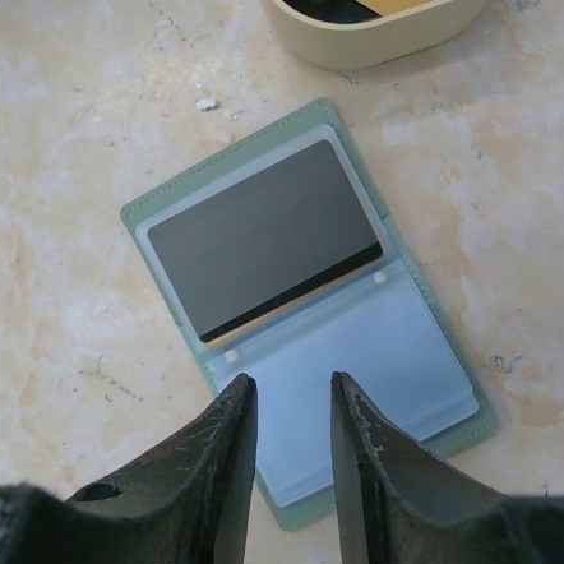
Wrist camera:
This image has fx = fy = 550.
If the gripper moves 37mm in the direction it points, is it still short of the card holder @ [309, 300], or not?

yep

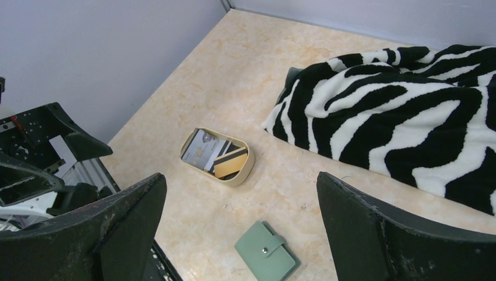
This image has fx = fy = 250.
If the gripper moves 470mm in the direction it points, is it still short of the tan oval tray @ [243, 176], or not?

nope

